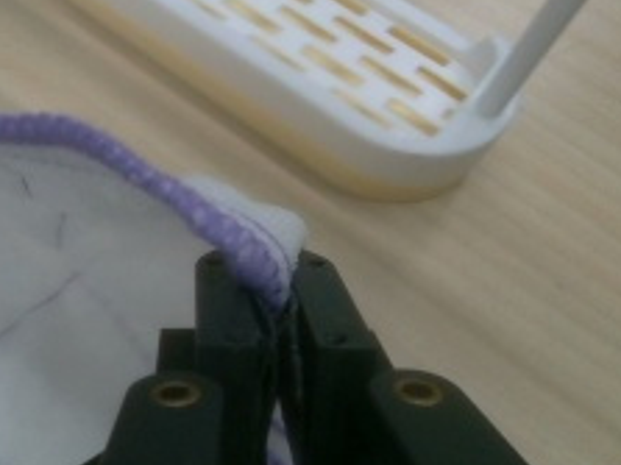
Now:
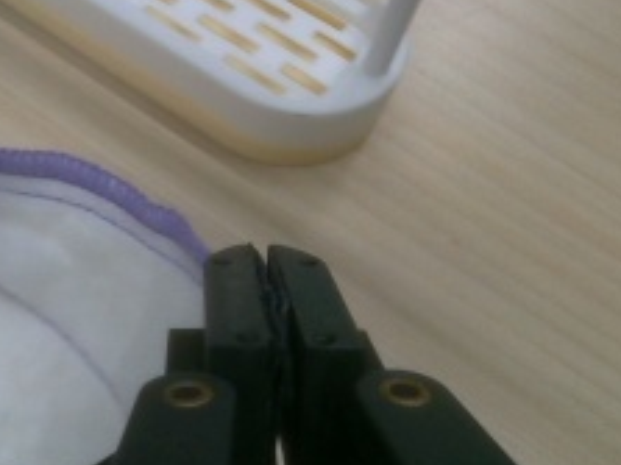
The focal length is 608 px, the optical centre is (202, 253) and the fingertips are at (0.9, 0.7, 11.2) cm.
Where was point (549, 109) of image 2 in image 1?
out of view
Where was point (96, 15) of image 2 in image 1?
[200, 42]
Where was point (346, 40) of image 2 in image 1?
[450, 76]
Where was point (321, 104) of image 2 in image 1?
[434, 144]
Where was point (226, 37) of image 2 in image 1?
[331, 69]
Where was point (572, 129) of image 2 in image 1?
out of view
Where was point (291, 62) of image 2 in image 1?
[395, 97]
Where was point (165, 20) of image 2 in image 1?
[270, 50]
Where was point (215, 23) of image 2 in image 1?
[319, 55]
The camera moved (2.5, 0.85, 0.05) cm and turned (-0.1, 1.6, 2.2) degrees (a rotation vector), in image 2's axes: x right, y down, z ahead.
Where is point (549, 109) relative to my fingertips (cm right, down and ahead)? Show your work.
In image 1: out of view, so can't triangulate
Depth by eye ≈ 20.4 cm
Right of the camera ≈ 11.8 cm
Down from the camera ≈ -4.9 cm
Offset = (right, down, depth) - fingertips = (11.8, -4.9, 20.4) - (0.9, 0.7, 11.2) = (10.9, -5.6, 9.2) cm
Between the fingers? no
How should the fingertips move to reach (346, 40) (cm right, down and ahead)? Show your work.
In image 1: (450, 76)
Lens distortion: small
With the camera's turn undone = (450, 76) rotated by (0.1, -1.6, -2.2) degrees = (424, 68)
Disparity in x = 424 - 346 = 78 px
Pixels from centre = 424 - 202 = 222 px
Depth = (focal length × move right - pixels from centre × move ahead) / disparity = (608 × 2.5 - 222 × 0.05) / 78 = (1520 - 11.1) / 78 = 1508.9 / 78 = 19.3 cm
Right of the camera = (x - centre x) × depth / focal length = (346 - 202) × 19.3 / 608 = 4.6 cm
Down from the camera = (y - centre y) × depth / focal length = (40 - 253) × 19.3 / 608 = -6.8 cm
Offset = (right, down, depth) - fingertips = (4.6, -6.8, 19.3) - (0.9, 0.7, 11.2) = (3.7, -7.5, 8.1) cm
Between the fingers? no
